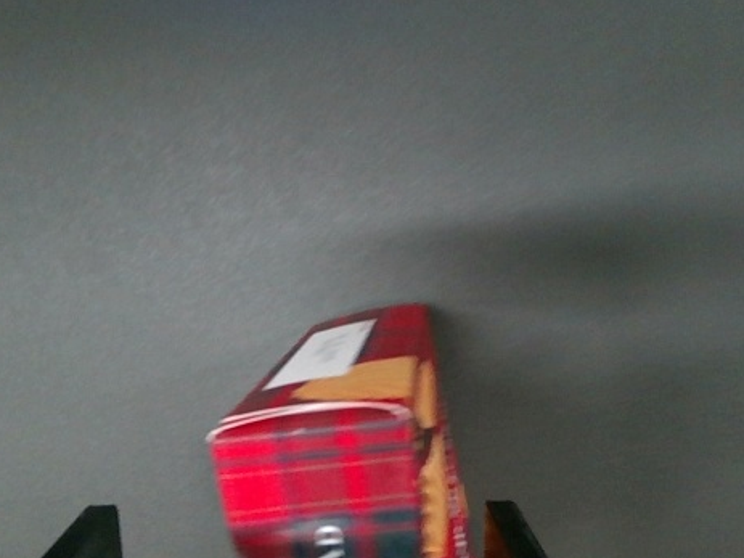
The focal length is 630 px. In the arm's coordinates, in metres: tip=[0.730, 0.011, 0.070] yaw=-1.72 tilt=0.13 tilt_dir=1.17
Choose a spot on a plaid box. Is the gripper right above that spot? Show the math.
Plaid box: at (338, 508)
Spot straight below the gripper: (297, 507)
Offset right in the picture ≈ 0.015 m
Offset up in the picture ≈ 0.018 m
Picture right, in the arm's axes = (cos(yaw), sin(yaw)) = (cos(-1.72), sin(-1.72)) = (-0.149, -0.989)
Picture up, in the arm's axes = (-sin(yaw), cos(yaw)) = (0.989, -0.149)
Move = offset right · picture right + offset up · picture up = 0.015 · (-0.149, -0.989) + 0.018 · (0.989, -0.149) = (0.016, -0.018) m
New position = tip + move = (0.730, 0.011) + (0.016, -0.018) = (0.746, -0.007) m
Distance to move = √(0.016² + (-0.018)²) = 0.024 m
Lined up (within 0.02 m)? 0.024 ≥ 0.02, so no
